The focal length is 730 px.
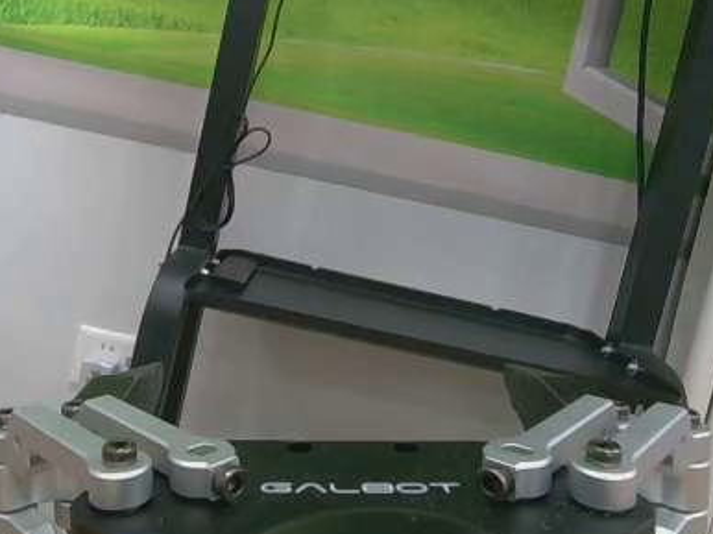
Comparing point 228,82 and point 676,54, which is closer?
point 228,82

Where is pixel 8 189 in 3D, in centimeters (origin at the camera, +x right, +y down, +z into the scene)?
(-46.3, -10.3, 92.1)

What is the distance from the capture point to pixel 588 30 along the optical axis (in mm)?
940

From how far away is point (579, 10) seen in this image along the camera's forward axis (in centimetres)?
93.5

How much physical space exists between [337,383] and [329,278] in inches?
7.29

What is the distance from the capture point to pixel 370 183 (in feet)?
3.135

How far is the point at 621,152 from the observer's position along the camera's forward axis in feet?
3.194

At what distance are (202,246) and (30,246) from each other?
28.4 centimetres

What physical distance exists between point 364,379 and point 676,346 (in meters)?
0.401

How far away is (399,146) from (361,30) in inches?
6.25

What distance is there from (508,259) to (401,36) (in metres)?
0.328

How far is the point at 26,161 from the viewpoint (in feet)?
3.006

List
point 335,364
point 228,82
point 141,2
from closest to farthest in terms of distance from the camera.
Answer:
point 228,82 < point 141,2 < point 335,364

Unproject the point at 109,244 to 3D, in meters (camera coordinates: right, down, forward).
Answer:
(-0.330, -0.030, 0.945)

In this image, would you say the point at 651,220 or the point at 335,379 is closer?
the point at 651,220

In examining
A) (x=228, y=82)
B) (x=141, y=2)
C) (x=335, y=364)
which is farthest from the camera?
(x=335, y=364)

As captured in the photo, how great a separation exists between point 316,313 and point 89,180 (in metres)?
0.427

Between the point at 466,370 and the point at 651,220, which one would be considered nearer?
the point at 651,220

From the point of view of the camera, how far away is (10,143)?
2.987ft

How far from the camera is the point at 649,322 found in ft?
2.824

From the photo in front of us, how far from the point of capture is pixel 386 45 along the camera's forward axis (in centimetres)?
92.3

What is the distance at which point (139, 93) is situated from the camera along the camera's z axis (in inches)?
35.87

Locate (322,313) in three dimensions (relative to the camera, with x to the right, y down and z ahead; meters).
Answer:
(-0.034, 0.043, 0.693)
